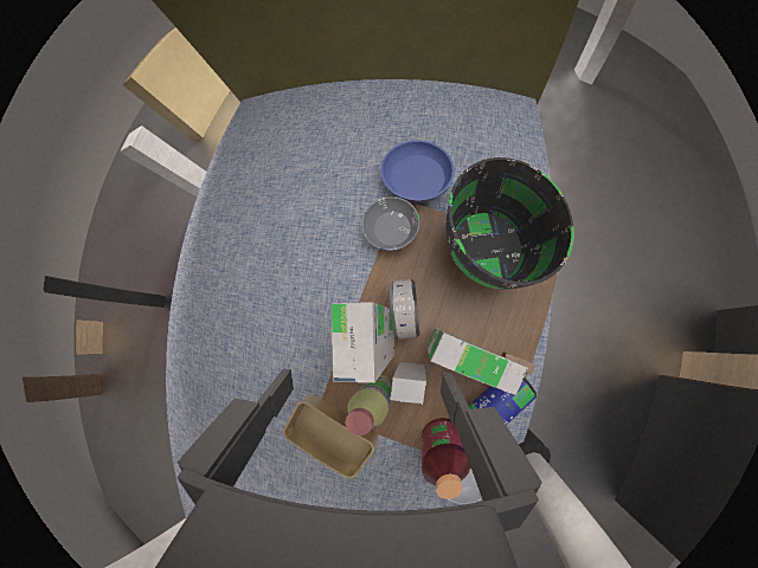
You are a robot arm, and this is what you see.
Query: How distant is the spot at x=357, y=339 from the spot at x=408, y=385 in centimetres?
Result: Roughly 10.6 cm
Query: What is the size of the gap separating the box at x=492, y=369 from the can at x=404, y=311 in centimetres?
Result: Roughly 1.9 cm
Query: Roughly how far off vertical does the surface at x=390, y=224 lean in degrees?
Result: Roughly 90°
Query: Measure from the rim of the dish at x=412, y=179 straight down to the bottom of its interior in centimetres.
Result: Roughly 2.8 cm
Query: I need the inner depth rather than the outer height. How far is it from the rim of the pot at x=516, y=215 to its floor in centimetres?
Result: Roughly 13.6 cm
